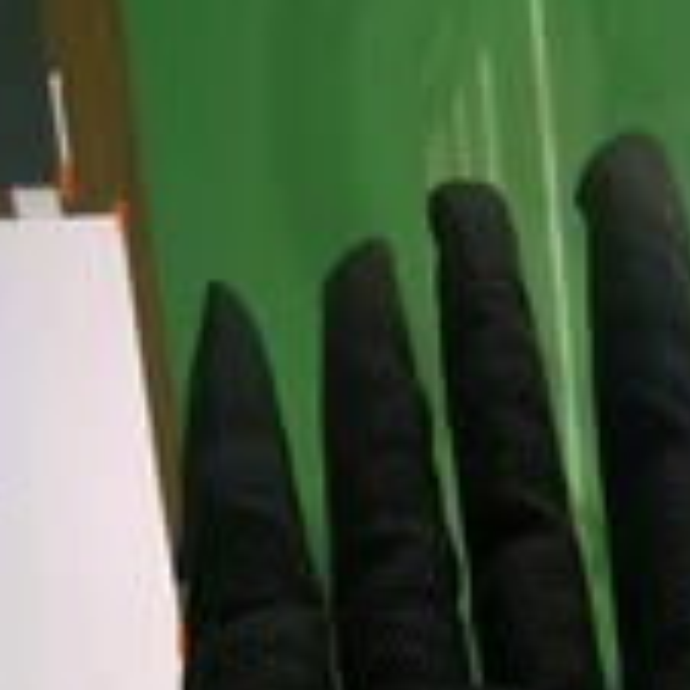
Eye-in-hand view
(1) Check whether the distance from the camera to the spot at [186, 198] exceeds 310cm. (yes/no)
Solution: No
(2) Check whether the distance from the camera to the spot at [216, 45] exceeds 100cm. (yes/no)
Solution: Yes
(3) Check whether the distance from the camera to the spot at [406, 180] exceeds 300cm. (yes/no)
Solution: No
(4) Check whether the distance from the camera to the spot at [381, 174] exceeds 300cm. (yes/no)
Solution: No
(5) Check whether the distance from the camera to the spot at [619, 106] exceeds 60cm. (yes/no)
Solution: Yes
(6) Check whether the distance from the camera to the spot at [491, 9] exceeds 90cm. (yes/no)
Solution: Yes
